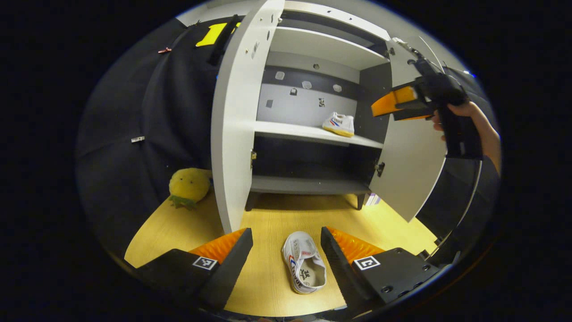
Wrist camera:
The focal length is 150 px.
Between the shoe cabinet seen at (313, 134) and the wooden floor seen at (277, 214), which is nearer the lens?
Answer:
the shoe cabinet
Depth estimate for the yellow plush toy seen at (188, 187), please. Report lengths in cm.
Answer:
approx. 43.2 cm
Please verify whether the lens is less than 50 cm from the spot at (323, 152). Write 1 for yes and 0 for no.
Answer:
0
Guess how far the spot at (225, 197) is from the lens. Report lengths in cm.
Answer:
approx. 17.6 cm
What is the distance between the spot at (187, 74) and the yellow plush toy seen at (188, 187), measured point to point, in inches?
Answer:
approx. 28.2 in
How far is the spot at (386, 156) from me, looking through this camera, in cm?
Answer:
approx. 42.3 cm
